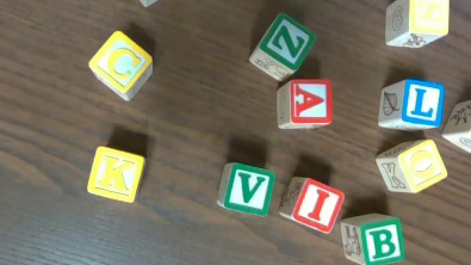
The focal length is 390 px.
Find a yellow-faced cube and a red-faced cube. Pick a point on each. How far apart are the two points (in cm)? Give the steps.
Yellow-faced cube: at (122, 61), depth ~ 24.3 cm
Red-faced cube: at (304, 96), depth ~ 25.7 cm
Difference in the image plane ~ 11.9 cm
Depth difference = 25.7 - 24.3 = 1.4 cm
Distance = sqrt(difference in the image plane**2 + depth difference**2) = sqrt(11.9**2 + 1.4**2) = 12.0 cm
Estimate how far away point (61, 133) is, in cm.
26.7
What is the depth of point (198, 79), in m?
0.278
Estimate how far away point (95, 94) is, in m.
0.270
